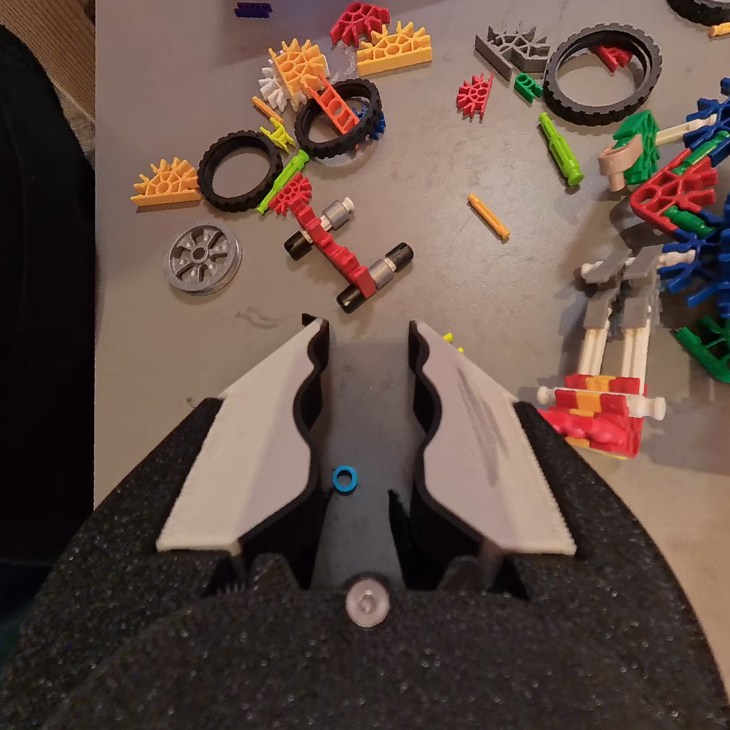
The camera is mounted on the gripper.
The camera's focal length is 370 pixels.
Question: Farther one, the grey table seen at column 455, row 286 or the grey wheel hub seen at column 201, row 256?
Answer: Between the grey wheel hub seen at column 201, row 256 and the grey table seen at column 455, row 286, the one that lies farther from the camera is the grey wheel hub.

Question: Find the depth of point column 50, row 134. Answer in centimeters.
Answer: The range from the camera to point column 50, row 134 is 19.6cm.

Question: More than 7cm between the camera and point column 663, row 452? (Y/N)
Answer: Y

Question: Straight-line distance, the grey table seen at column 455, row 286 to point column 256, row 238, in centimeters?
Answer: A string stretched from the grey table seen at column 455, row 286 to point column 256, row 238 would measure 9.9cm.

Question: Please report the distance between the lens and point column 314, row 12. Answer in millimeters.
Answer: The camera sees point column 314, row 12 at a depth of 214mm.

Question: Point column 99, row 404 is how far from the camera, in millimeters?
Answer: Looking through the camera, point column 99, row 404 is about 179mm away.

